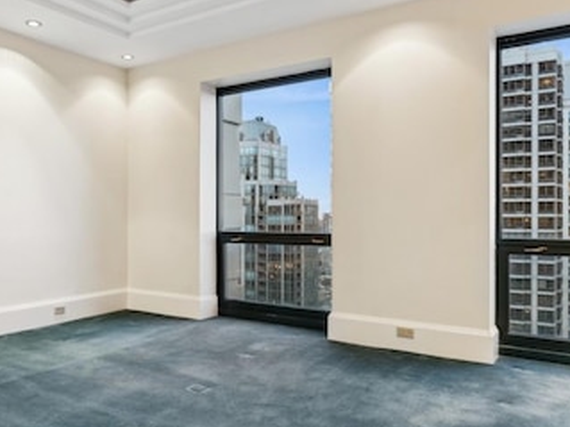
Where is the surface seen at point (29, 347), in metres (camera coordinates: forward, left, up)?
(3.90, 1.96, -1.03)

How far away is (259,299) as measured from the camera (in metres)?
5.30

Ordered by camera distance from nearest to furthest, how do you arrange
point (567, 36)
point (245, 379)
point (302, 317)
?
point (245, 379), point (567, 36), point (302, 317)

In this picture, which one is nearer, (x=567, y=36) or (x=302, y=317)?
(x=567, y=36)

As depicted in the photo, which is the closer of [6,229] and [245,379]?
[245,379]

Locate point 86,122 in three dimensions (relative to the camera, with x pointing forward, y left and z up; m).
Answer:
(5.09, 1.94, 0.89)

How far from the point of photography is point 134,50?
5.09 m

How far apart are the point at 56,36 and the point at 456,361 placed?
4125 mm

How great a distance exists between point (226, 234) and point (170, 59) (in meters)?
1.86

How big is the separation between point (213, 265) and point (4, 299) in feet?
6.59

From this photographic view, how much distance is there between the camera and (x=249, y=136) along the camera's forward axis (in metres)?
5.49

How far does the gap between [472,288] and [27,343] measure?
10.9 ft

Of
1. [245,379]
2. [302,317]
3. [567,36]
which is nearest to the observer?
[245,379]

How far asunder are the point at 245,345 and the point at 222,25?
105 inches

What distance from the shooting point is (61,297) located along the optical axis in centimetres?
483

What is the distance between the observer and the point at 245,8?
4263 millimetres

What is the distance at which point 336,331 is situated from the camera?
14.8ft

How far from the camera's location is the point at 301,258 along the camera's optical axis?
5.07 meters

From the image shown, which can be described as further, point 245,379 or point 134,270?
point 134,270

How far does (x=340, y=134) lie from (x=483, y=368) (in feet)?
6.53

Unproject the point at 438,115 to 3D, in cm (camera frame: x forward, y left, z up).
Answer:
(419, -107, 71)

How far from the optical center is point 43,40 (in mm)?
4624

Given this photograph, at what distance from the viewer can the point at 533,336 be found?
13.6ft
